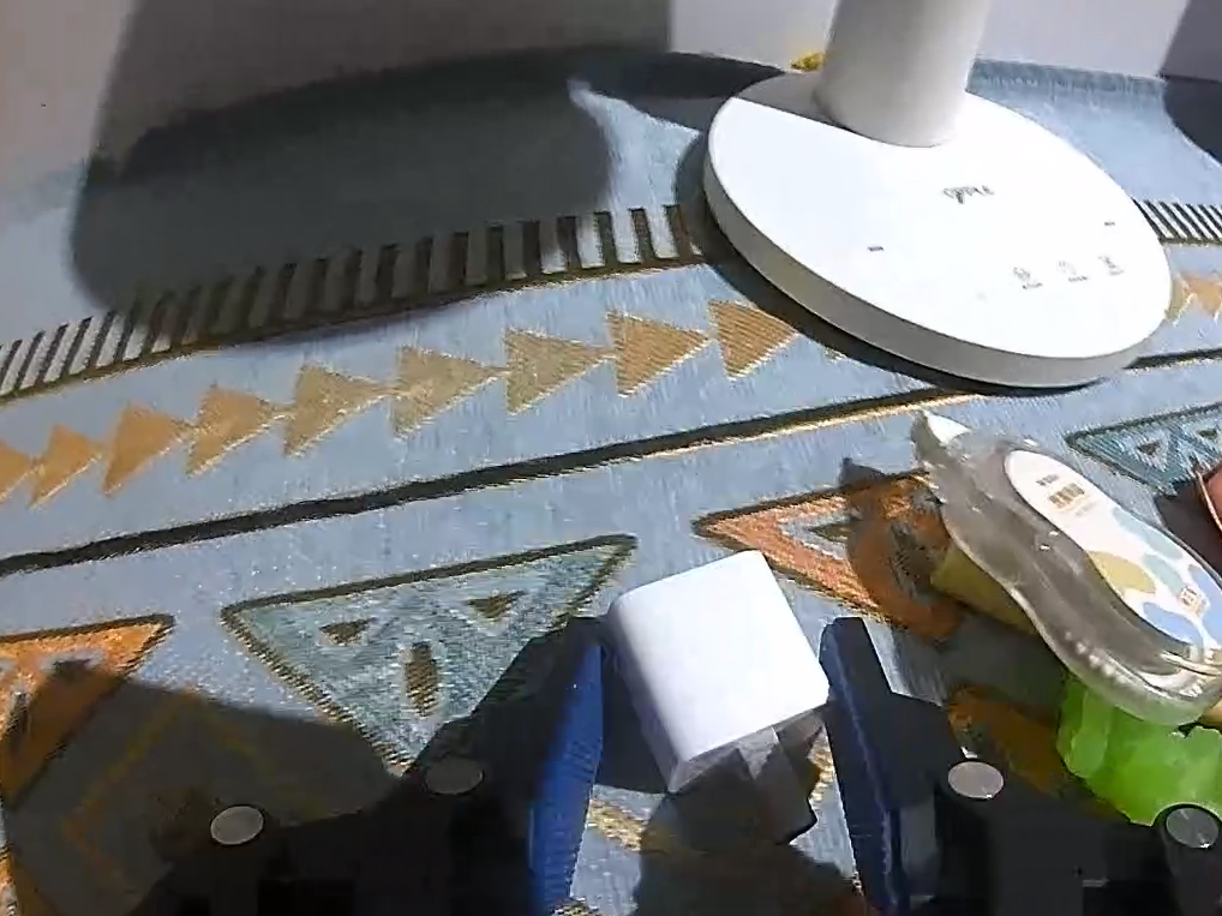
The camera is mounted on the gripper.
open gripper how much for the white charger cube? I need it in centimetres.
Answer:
2.7 cm
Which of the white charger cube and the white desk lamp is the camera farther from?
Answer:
The white desk lamp
